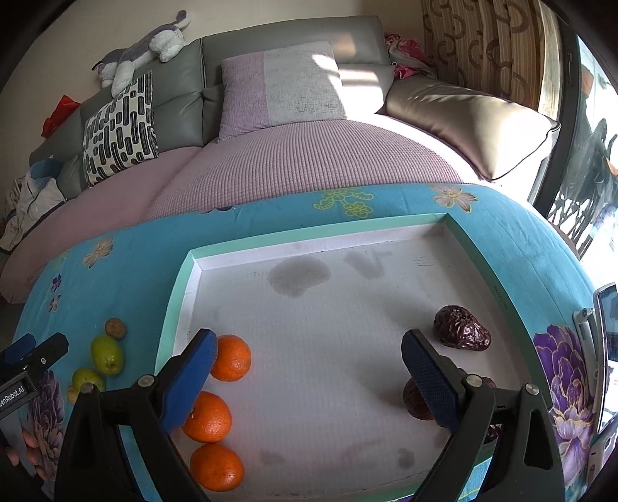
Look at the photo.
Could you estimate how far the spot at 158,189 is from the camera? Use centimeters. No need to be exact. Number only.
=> 52
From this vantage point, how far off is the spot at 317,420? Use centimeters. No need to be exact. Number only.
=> 14
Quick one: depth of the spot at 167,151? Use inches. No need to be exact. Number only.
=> 28
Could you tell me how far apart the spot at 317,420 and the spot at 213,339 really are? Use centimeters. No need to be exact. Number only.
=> 9
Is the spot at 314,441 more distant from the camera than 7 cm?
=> Yes.
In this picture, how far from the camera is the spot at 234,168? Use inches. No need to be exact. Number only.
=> 17
